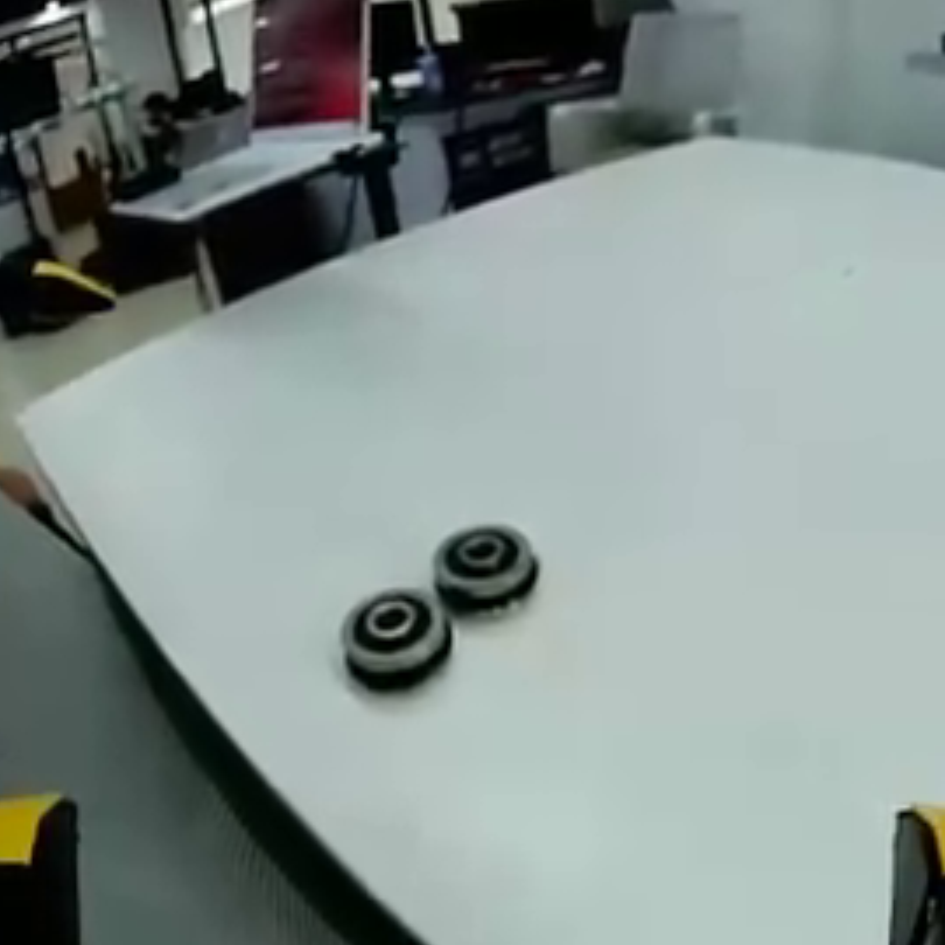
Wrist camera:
- camera depth of the small metal wheel at <397, 631>: 27.4 cm
- grip width for the small metal wheel at <397, 631>: 4.1 cm
